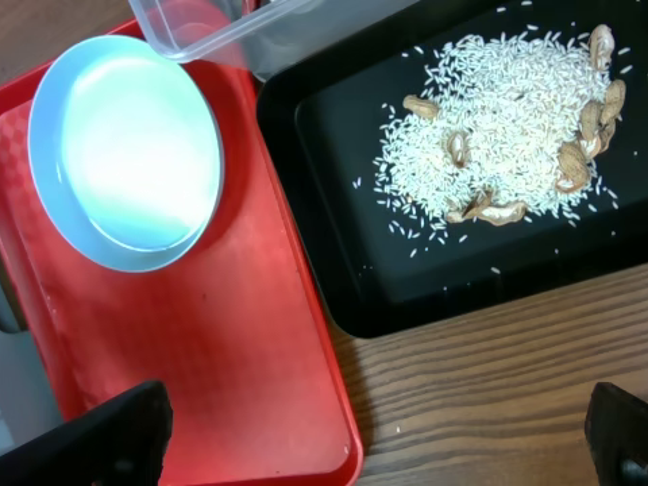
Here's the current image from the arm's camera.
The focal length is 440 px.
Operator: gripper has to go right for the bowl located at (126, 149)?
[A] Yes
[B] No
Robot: B
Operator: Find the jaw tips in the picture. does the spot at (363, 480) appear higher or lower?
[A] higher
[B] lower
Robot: B
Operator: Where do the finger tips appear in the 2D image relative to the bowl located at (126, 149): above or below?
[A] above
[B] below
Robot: B
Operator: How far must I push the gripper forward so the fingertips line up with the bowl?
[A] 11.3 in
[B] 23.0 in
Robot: A
